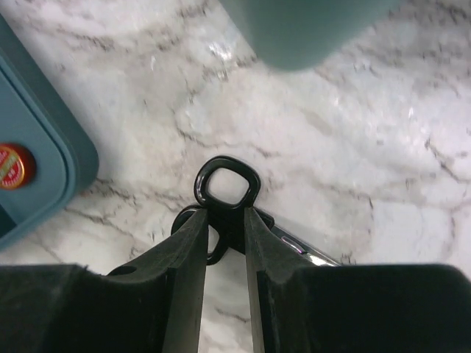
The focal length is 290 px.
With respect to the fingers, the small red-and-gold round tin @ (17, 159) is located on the left.
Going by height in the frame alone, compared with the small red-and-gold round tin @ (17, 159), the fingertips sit lower.
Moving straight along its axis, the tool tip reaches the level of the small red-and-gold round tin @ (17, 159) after 1.1 in.
